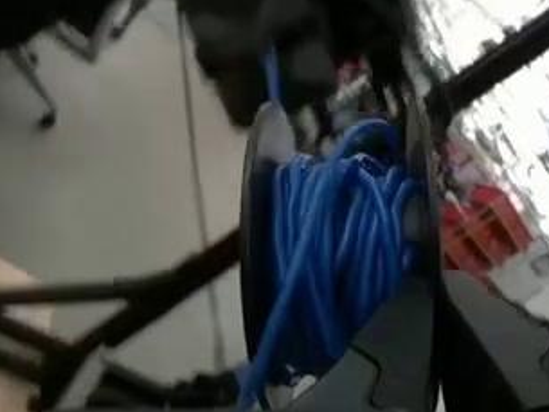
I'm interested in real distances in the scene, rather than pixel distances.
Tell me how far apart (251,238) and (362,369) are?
0.052 metres

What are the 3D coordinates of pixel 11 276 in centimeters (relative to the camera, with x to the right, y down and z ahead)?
(-38.2, 10.4, 94.2)

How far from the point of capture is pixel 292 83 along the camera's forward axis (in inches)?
10.59

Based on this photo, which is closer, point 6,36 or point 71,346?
point 6,36

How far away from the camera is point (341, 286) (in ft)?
0.356

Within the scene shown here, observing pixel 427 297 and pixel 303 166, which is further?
pixel 303 166

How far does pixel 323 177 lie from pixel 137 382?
38.00 inches

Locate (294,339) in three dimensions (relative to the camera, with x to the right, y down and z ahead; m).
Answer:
(0.004, 0.025, 0.111)

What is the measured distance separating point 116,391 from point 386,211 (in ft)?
3.054

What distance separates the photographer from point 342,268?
108 mm

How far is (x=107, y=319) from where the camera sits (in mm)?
840

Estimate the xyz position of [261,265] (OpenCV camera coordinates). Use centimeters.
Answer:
(-0.2, 1.1, 11.5)

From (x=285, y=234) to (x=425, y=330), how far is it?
1.77 inches

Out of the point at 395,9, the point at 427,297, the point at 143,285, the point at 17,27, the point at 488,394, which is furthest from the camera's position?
the point at 143,285

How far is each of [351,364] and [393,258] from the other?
4.1 centimetres

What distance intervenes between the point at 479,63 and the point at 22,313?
71.4 centimetres

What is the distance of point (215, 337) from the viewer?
299.3 cm

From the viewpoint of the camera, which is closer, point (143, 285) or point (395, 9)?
point (395, 9)

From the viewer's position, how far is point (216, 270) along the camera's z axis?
803 mm

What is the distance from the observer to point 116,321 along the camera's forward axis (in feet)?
2.713

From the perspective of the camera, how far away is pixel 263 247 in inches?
4.60

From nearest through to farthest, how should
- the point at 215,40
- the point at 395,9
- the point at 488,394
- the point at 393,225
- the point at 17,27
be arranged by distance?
the point at 488,394, the point at 393,225, the point at 215,40, the point at 395,9, the point at 17,27

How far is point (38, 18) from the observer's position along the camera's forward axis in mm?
558
